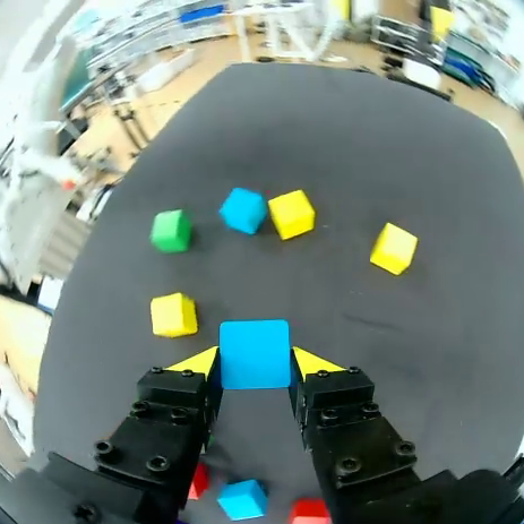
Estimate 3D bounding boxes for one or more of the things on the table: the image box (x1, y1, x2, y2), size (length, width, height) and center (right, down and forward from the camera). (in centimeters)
- yellow cube: [370, 223, 418, 275], [3.5, 3.3, 3.0], [11.9, -1.0, 19.7] cm
- yellow cube: [151, 293, 198, 337], [3.4, 3.3, 3.1], [-7.7, 5.0, 20.0] cm
- yellow cube: [268, 190, 315, 240], [3.6, 3.3, 3.0], [2.8, -4.2, 22.3] cm
- green cube: [151, 209, 191, 252], [3.4, 3.3, 3.0], [-9.2, -3.0, 23.5] cm

